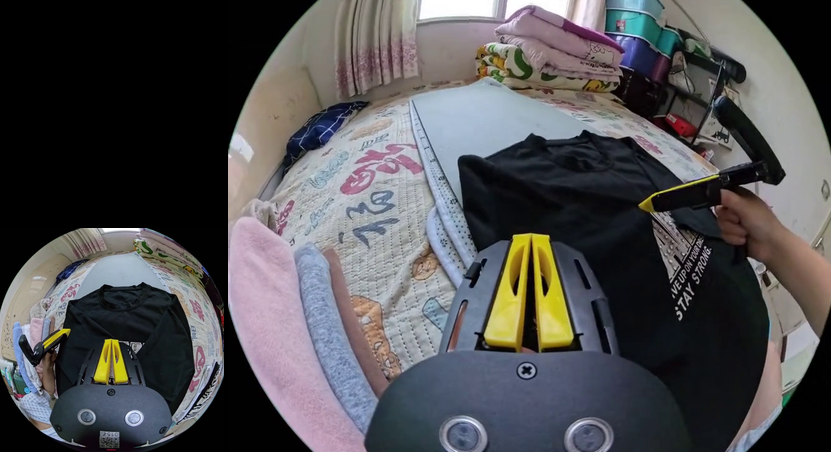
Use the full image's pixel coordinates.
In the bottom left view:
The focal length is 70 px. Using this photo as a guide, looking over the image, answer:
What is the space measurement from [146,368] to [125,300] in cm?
26.5

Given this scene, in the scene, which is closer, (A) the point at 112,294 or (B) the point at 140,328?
(B) the point at 140,328

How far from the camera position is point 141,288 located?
0.22 m

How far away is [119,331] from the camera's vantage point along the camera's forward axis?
0.22 meters

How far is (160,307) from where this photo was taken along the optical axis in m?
0.19

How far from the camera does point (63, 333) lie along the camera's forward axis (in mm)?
249

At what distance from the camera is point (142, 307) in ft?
0.69

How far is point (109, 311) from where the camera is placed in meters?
0.24

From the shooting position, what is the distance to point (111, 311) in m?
0.24

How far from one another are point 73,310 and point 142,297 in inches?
12.92

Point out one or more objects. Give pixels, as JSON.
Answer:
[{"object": "grey mat", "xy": [121, 272]}]

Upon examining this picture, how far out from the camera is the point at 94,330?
244 millimetres

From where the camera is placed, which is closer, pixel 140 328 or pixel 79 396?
pixel 79 396

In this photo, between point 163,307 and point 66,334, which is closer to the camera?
point 163,307

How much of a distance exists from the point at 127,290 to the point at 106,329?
20.9cm

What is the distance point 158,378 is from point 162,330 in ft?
0.51

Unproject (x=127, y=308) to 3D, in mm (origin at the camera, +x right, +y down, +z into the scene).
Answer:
(64, -125, 226)

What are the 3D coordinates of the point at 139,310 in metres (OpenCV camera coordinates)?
(0.106, -0.118, 0.213)
